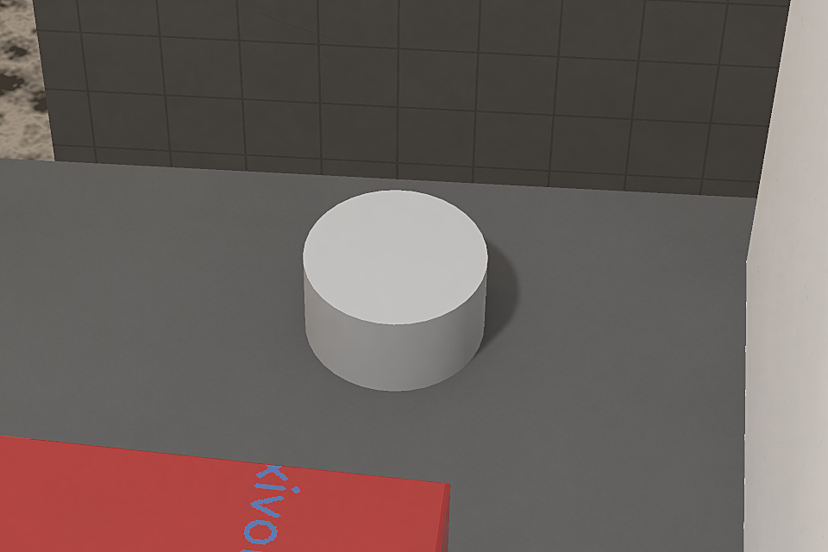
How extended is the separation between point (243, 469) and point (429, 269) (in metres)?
0.125

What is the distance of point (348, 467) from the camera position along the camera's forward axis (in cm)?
47.7

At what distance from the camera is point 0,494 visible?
365 millimetres

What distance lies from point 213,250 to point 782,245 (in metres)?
0.139

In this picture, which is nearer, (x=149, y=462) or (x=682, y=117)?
(x=149, y=462)

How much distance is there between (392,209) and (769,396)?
100 mm

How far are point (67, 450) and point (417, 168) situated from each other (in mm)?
657

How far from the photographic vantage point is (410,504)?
365mm

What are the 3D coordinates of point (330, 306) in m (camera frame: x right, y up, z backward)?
(-0.017, -0.006, -0.480)

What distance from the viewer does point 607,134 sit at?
3.281 feet

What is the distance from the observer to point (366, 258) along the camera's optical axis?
0.488 meters

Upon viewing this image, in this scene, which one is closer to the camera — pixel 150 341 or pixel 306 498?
pixel 306 498

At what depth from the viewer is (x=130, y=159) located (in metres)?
1.029

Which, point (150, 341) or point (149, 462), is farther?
point (150, 341)

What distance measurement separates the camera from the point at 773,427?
0.426m

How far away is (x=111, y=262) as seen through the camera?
20.29 inches

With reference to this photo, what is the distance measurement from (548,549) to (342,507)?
0.354ft

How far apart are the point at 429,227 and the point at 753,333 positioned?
71 mm

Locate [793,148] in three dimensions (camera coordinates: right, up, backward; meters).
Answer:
(0.070, 0.023, -0.433)

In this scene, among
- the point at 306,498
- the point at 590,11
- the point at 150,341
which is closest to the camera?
the point at 306,498

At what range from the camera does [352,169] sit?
3.363ft

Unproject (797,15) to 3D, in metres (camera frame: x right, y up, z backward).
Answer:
(0.073, 0.050, -0.447)

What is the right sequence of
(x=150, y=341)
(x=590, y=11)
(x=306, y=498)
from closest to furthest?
1. (x=306, y=498)
2. (x=150, y=341)
3. (x=590, y=11)
